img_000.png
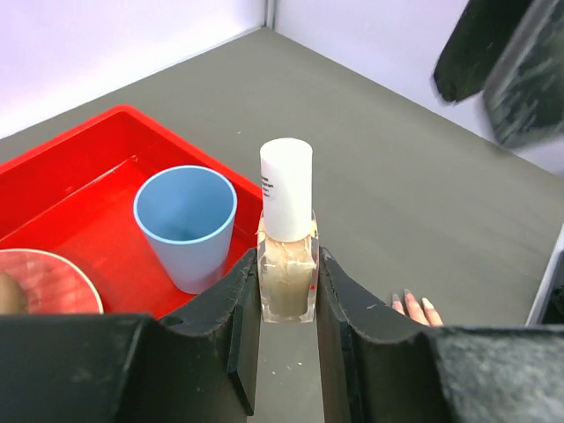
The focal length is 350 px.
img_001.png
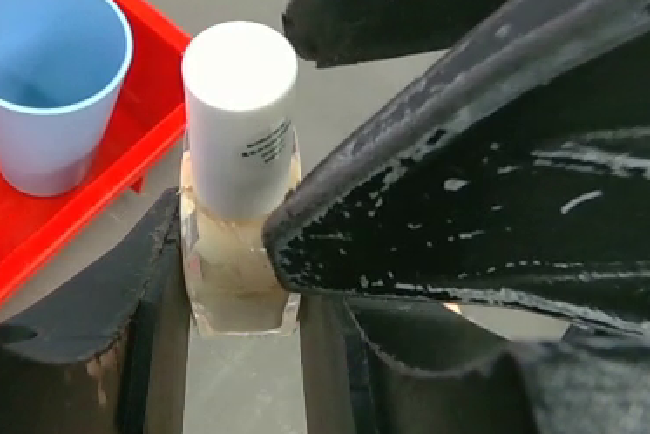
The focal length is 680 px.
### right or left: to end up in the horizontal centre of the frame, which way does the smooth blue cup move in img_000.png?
Right.

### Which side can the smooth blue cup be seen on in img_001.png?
Left.

